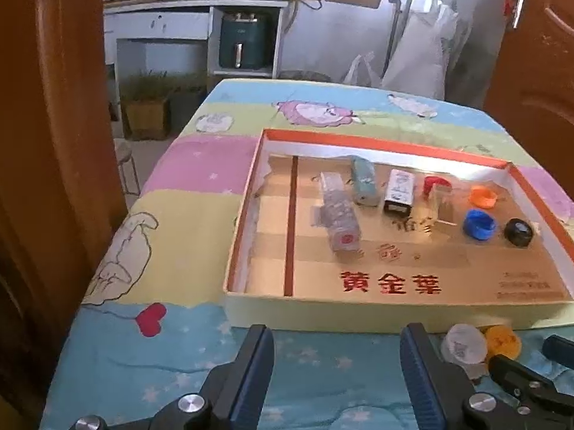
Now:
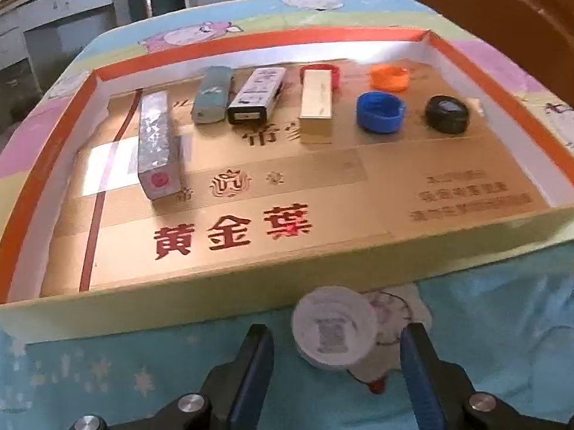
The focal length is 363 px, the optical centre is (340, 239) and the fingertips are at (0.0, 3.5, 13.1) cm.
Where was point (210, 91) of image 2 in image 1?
[367, 181]
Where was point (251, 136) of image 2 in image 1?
[398, 223]
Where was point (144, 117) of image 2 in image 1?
[327, 190]
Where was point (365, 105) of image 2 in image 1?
[471, 218]
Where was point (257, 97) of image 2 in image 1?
[403, 196]
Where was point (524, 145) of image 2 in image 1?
[563, 259]
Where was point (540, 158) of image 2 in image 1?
[571, 269]
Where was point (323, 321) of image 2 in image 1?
[453, 342]
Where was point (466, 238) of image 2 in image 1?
[526, 310]
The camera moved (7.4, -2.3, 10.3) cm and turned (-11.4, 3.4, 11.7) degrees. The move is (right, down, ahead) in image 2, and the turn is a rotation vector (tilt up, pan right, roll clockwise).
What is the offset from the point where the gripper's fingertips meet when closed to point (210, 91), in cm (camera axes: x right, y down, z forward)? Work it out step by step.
Match in image 1: (367, 181)
Lens distortion: too large to triangulate
Depth by eye: about 21.8 cm
Right of the camera: about -8.7 cm
Down from the camera: about -10.0 cm
From the fingertips = (right, down, depth) - fingertips = (-8.7, -10.0, 21.8) - (0.0, 3.5, 13.1) = (-8.7, -13.5, 8.7) cm
Would closing now pinch that exact spot? no
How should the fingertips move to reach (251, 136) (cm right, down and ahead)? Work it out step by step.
Match in image 1: (398, 223)
Lens distortion: small
Without the rotation = (398, 223) rotated by (11.4, -3.4, -11.7) degrees = (366, 140)
Parallax in x = 366 - 251 = 115 px
Pixels from centre = 366 - 340 = 26 px
Depth = (focal length * move right - pixels from centre * move ahead) / parallax = (363 * 7.4 - 26 * 10.3) / 115 = (2686.2 - 267.8) / 115 = 2418.4 / 115 = 21.0 cm
Right of the camera: about -5.4 cm
Down from the camera: about -6.3 cm
From the fingertips = (right, down, depth) - fingertips = (-5.4, -6.3, 21.0) - (0.0, 3.5, 13.1) = (-5.4, -9.8, 7.9) cm
Would closing now pinch that exact spot? no
